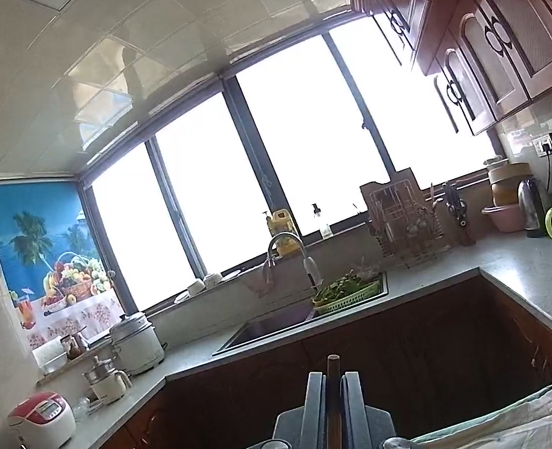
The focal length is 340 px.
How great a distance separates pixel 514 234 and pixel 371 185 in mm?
724

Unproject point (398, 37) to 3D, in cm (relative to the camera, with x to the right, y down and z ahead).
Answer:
(54.4, -95.9, 142.5)

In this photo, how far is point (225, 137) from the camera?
6.912 ft

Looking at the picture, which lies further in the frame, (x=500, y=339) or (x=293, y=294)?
(x=293, y=294)

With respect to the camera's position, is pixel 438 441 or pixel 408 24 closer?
pixel 438 441

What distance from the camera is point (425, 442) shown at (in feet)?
1.34

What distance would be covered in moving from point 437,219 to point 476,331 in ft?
1.88

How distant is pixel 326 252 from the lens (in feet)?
5.68

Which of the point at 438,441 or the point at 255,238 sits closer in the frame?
the point at 438,441

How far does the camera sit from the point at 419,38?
44.59 inches

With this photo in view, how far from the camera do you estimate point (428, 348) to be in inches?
42.89

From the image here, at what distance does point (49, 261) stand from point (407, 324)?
2079mm

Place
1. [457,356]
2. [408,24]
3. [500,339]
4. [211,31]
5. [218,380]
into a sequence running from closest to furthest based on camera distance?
[500,339] < [457,356] < [408,24] < [218,380] < [211,31]

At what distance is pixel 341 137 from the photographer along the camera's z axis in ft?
6.22

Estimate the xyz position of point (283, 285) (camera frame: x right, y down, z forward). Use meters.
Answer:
(0.040, 0.323, 1.793)

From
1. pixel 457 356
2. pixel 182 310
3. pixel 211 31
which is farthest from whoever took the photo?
pixel 182 310

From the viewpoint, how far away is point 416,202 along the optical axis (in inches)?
56.74

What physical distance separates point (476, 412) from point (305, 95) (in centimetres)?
189.2

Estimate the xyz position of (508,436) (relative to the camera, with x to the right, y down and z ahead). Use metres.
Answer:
(0.335, 0.296, 0.335)

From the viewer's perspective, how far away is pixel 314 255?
1746 millimetres

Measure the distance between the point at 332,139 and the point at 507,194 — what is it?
3.335 feet

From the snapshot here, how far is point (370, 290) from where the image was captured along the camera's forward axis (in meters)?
1.32

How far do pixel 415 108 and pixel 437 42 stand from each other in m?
0.62
